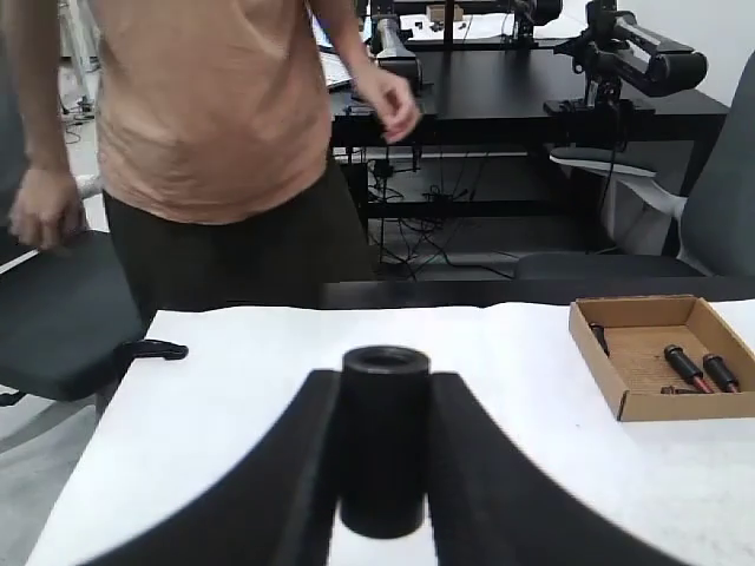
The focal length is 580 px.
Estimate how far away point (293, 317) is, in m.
0.73
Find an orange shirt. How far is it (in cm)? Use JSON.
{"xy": [214, 106], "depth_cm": 72.4}
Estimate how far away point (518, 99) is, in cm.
157.3
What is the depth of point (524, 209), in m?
2.46
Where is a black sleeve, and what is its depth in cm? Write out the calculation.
Position in the image: (383, 438)
Opposite edges: (384, 346), (384, 538)
Size in the image = 538 - 346 = 192 px
Actual size ~ 3.6 cm
Depth = focal length * actual size / size in the image = 580 * 3.6 / 192 = 10.9 cm
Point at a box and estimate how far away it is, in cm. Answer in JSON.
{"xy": [678, 405], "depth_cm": 56.9}
